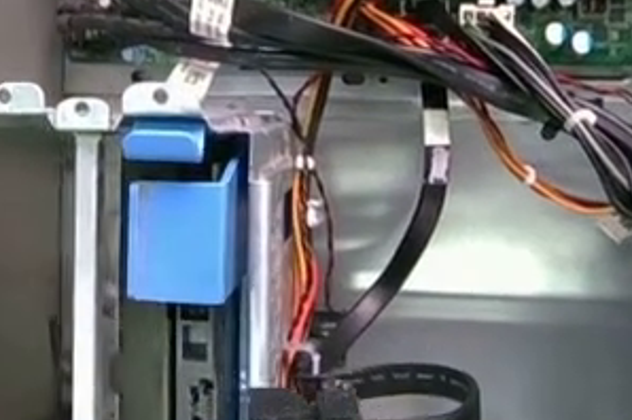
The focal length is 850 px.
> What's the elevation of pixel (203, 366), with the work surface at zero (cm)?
approx. 15 cm
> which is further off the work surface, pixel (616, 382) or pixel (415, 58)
pixel (415, 58)
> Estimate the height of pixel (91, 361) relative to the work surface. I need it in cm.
approx. 15 cm
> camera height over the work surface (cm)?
approx. 33 cm
